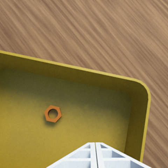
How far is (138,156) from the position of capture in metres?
0.169

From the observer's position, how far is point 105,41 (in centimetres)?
24.5

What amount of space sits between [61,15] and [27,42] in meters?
0.051

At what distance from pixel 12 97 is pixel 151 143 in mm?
158

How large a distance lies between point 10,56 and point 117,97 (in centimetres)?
11.7

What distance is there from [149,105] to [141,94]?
20 millimetres

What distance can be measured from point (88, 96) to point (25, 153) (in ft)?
0.286

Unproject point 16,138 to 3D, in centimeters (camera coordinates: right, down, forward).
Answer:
(-7.0, 5.6, 21.6)

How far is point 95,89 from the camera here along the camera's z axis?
23.0 centimetres

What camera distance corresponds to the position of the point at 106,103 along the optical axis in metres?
0.227

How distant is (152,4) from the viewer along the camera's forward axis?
25.8 centimetres

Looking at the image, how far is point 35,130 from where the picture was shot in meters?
0.218

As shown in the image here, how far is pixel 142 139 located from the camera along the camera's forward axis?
0.557ft

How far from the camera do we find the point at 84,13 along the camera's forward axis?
25.1 centimetres

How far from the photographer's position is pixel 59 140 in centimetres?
21.7

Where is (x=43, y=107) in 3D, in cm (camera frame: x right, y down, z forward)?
(-4.3, 2.5, 22.3)

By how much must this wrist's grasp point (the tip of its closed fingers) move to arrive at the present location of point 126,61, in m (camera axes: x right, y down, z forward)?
(0.042, -0.072, 0.092)

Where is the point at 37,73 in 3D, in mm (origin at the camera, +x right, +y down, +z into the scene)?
(-51, -12, 227)

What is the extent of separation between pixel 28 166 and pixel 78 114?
0.072 meters
